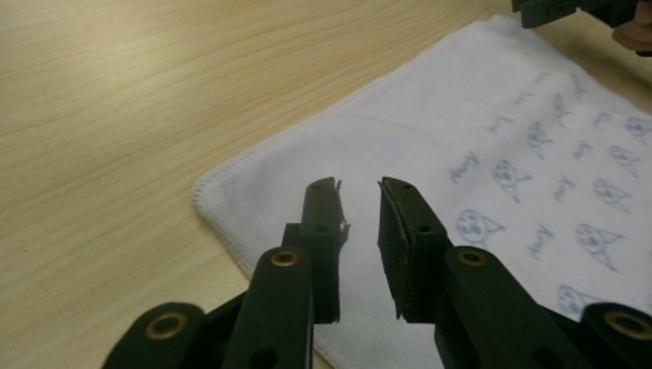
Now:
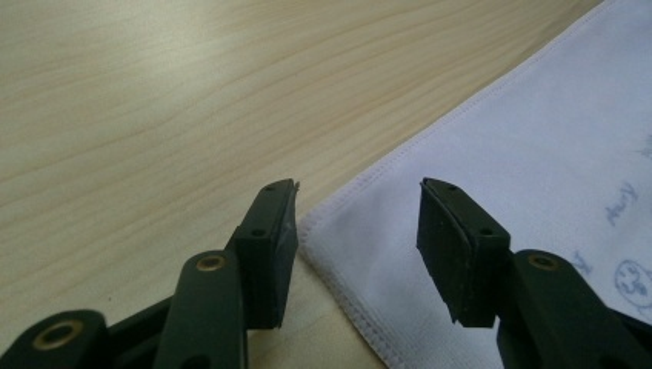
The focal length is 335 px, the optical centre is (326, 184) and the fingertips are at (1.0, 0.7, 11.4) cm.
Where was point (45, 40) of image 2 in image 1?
out of view
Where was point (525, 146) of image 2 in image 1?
[400, 126]
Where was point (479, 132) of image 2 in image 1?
[362, 116]
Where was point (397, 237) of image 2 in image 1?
[281, 198]
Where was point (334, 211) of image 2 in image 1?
[222, 176]
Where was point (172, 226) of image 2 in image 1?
[87, 193]
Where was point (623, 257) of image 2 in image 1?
[465, 207]
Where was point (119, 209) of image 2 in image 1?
[36, 181]
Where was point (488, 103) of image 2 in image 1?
[369, 95]
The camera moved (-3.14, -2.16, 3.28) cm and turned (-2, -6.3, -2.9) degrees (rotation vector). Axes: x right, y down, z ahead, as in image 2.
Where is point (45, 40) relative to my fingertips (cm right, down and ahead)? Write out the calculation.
Match in image 1: out of view, so can't triangulate
Depth ~ 15.3 cm
Right of the camera ~ -13.0 cm
Down from the camera ~ -6.7 cm
Offset = (right, down, depth) - fingertips = (-13.0, -6.7, 15.3) - (1.0, 0.7, 11.4) = (-14.0, -7.4, 3.9) cm
Would closing now pinch that exact spot? no
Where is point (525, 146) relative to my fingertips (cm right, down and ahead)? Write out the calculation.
Match in image 1: (400, 126)
Lens distortion: small
Corrected for the turn = (400, 126) rotated by (2, 6.3, 2.9) degrees = (444, 117)
Shift in x = 444 - 525 = -81 px
Pixels from centre = 444 - 326 = 118 px
Depth = (focal length * move right - pixels from centre * move ahead) / shift = (335 * (-3.14) - 118 * 3.28) / (-81) = (-1051.9 - 387.04) / (-81) = -1438.94 / (-81) = 17.8 cm
Right of the camera = (x - centre x) * depth / focal length = (525 - 326) * 17.8 / 335 = 10.6 cm
Down from the camera = (y - centre y) * depth / focal length = (146 - 184) * 17.8 / 335 = -2.0 cm
Offset = (right, down, depth) - fingertips = (10.6, -2.0, 17.8) - (1.0, 0.7, 11.4) = (9.6, -2.7, 6.4) cm
Would closing now pinch that exact spot? no
